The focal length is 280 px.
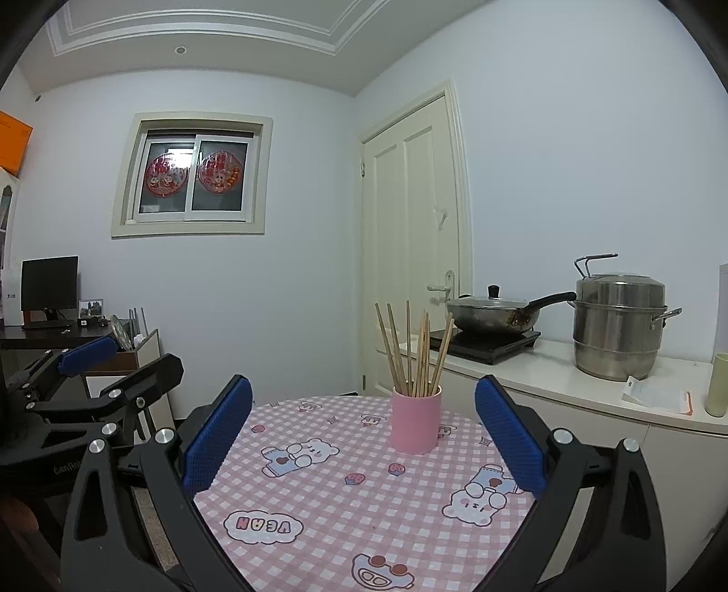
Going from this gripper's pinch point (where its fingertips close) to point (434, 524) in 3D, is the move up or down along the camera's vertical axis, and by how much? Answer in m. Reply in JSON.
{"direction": "down", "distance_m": 0.229}

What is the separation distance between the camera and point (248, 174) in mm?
1663

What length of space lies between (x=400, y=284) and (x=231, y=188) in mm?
1254

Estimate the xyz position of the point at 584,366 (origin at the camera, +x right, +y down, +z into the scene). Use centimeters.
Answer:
(53.6, 16.8, 50.9)

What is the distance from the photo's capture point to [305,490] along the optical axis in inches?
12.28

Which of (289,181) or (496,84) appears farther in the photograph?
(289,181)

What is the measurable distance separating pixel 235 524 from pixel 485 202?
128.7 cm

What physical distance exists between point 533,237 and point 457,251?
0.385 metres

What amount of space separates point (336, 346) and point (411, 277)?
0.778 m

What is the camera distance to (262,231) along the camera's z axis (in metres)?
1.667

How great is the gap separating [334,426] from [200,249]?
1434 mm

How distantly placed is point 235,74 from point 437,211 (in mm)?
1755

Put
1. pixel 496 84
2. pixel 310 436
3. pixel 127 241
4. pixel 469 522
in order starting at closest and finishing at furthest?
pixel 469 522
pixel 310 436
pixel 496 84
pixel 127 241

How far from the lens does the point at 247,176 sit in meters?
1.663

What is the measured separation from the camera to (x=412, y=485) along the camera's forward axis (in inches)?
12.78

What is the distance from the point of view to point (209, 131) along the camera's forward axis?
1.483 meters

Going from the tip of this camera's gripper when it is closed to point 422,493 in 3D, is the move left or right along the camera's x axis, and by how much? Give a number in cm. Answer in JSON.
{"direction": "right", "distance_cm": 8.0}

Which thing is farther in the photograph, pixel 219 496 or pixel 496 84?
pixel 496 84

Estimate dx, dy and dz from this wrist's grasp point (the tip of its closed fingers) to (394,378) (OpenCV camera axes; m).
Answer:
(0.052, 0.095, 0.313)

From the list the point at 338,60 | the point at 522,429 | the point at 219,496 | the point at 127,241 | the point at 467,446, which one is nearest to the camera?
the point at 522,429

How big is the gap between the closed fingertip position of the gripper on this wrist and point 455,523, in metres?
0.276

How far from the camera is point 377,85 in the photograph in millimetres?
1683

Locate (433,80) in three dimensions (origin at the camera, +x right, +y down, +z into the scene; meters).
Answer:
(0.413, -1.247, 1.234)

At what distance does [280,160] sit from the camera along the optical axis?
1687mm

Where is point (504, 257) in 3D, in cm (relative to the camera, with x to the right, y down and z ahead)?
(57.4, -16.2, 103.1)

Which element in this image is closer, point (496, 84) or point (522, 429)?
point (522, 429)

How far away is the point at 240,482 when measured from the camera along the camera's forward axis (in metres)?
0.311
